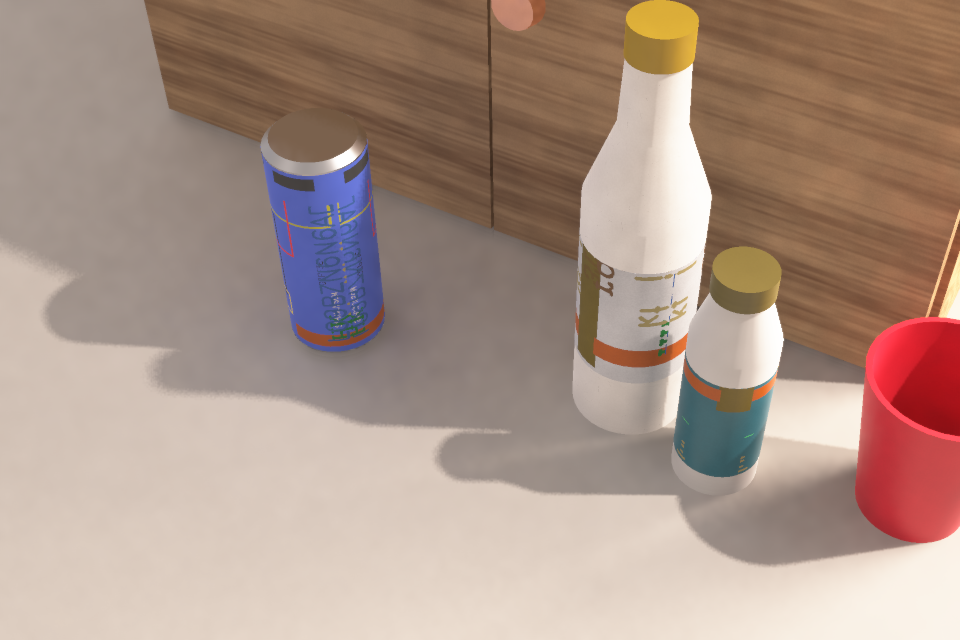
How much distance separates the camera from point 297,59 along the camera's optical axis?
0.79m

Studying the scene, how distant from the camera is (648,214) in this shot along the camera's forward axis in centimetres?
57.5

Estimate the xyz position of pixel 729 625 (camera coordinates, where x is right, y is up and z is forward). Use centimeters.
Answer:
(11.5, -14.1, 59.6)

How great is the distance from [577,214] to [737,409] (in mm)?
186

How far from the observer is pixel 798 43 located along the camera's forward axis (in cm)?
59.8

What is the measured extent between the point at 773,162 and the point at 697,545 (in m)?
0.19

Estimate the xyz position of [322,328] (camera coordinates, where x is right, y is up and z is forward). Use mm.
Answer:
(-86, -5, 705)

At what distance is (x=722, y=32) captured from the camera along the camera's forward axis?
61.5cm

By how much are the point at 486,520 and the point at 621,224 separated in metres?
0.17

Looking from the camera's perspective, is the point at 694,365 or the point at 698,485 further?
the point at 698,485

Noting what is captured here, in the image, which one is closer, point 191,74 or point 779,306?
point 779,306

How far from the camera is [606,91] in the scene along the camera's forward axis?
0.68m

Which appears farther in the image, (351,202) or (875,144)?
(351,202)

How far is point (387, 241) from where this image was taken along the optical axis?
2.587ft

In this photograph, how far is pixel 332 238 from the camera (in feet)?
2.16

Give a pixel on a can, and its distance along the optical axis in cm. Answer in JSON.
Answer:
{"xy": [325, 227], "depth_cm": 65.3}

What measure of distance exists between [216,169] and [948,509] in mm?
494

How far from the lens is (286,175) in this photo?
63.2cm
